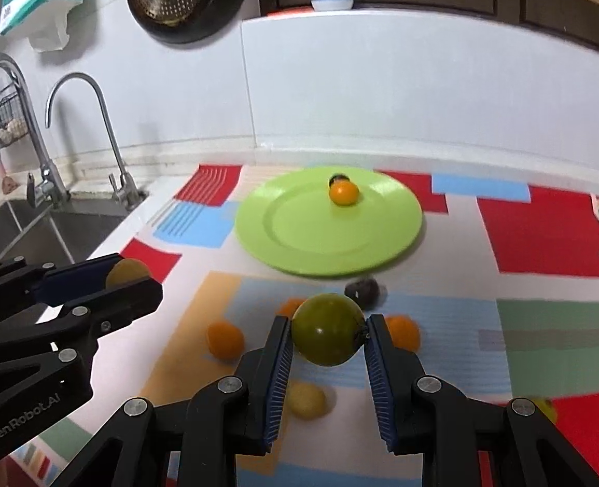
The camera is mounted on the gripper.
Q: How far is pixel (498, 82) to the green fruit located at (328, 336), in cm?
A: 41.9 centimetres
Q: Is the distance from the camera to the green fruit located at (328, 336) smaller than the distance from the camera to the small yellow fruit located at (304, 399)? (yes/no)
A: yes
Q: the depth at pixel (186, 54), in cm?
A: 41.8 centimetres
